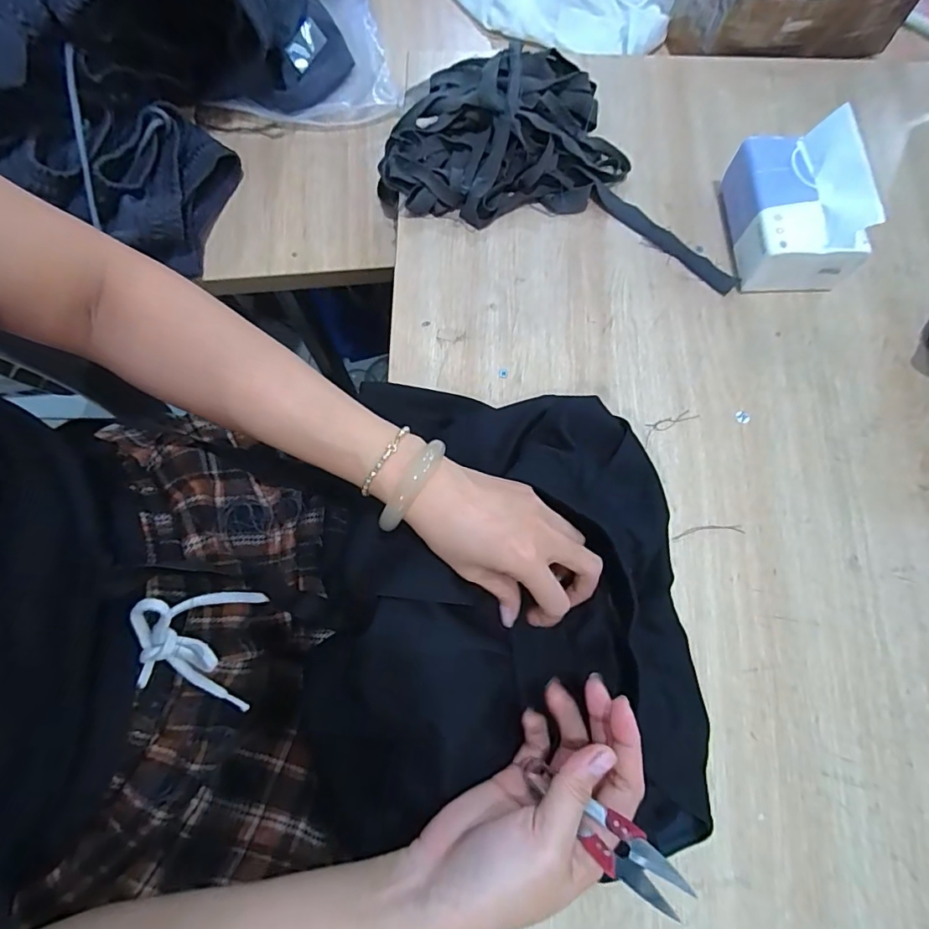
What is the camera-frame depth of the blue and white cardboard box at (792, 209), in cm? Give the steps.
Edge pixels: (776, 136), (824, 291)
Real span across the line of sight ≈ 13.9 cm
Apparent span = √((824 − 776)² + (291 − 136)²) = 162 px
Focal length ≈ 500 px
Distance from the camera = focal length × real span / apparent span = 500 × 13.9 / 162 = 42.9 cm
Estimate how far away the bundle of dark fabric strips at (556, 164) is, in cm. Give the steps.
Edge pixels: (378, 195), (737, 280)
Real span across the line of sight ≈ 33.4 cm
Apparent span = √((737 − 378)² + (280 − 195)²) = 369 px
Distance from the camera = focal length × real span / apparent span = 500 × 33.4 / 369 = 45.3 cm
